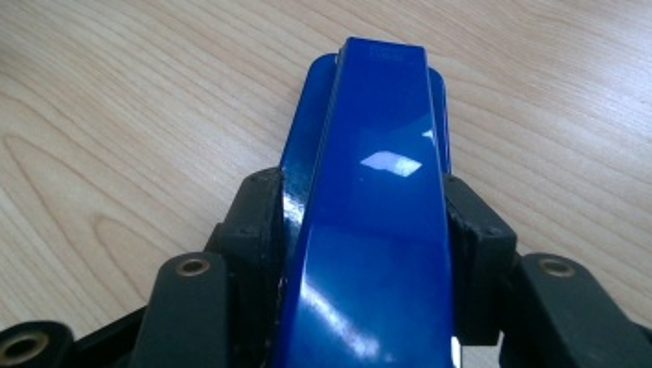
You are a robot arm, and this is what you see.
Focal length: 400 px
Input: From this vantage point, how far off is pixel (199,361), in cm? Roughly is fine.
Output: 5 cm.
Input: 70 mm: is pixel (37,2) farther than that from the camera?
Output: Yes.
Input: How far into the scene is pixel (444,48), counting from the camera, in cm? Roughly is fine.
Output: 16 cm.
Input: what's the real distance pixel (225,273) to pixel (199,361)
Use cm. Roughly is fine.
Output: 2 cm.
